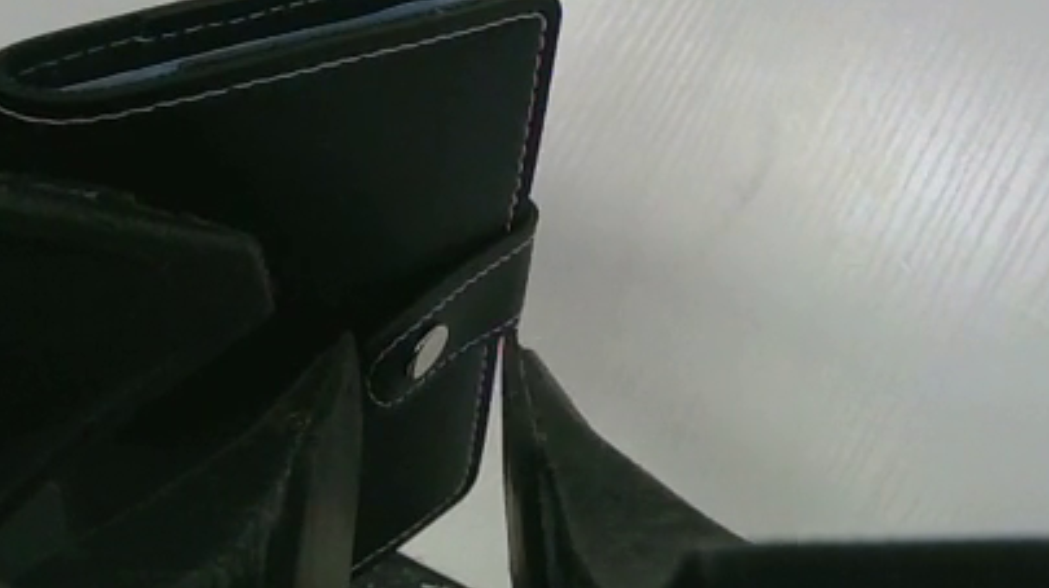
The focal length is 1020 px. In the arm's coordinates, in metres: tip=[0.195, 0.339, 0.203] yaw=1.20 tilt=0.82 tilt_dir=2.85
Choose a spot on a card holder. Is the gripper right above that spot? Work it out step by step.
Card holder: pixel (348, 117)
Going straight down, the gripper lands at: (434, 371)
Error right in the picture ≈ -0.007 m
Error up in the picture ≈ 0.036 m
Picture right, in the arm's axes = (cos(yaw), sin(yaw)) = (cos(1.20), sin(1.20)) = (0.362, 0.932)
Picture up, in the arm's axes = (-sin(yaw), cos(yaw)) = (-0.932, 0.362)
Move = error right × picture right + error up × picture up = -0.007 × (0.362, 0.932) + 0.036 × (-0.932, 0.362) = (-0.036, 0.007) m
Goal = tip + move = (0.195, 0.339) + (-0.036, 0.007) = (0.159, 0.346) m
Distance to move = √((-0.036)² + 0.007²) = 0.037 m
Lined up (within 0.02 m)? 0.037 ≥ 0.02, so no
